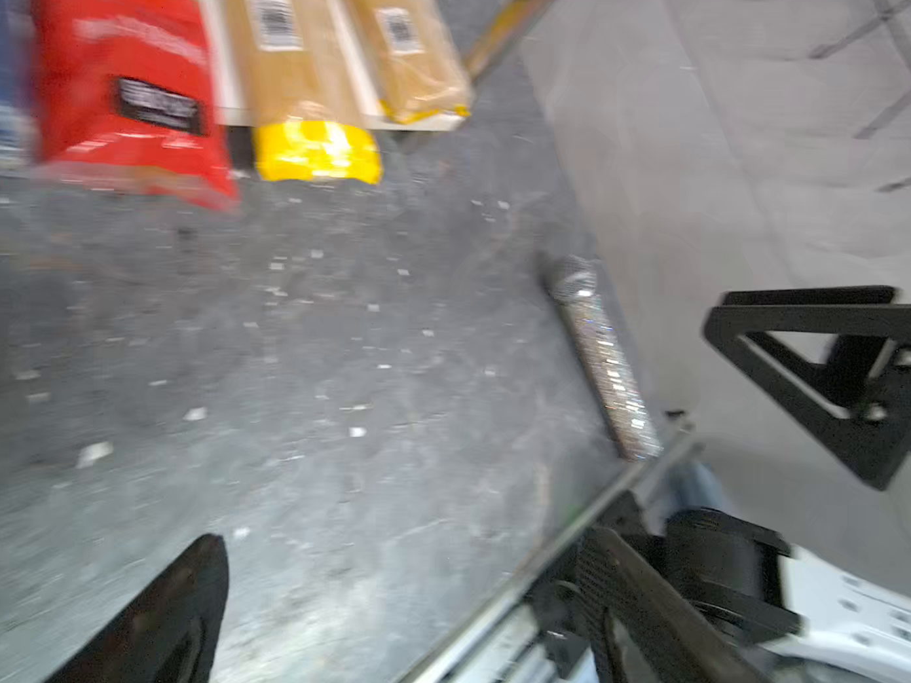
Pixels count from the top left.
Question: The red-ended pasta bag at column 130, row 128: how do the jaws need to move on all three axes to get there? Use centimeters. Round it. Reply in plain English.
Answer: The fingertips need to go 12 cm left, 7 cm up and 15 cm forward.

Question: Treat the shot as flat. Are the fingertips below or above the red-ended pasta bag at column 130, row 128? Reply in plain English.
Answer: In the shot, the fingertips are below the red-ended pasta bag at column 130, row 128.

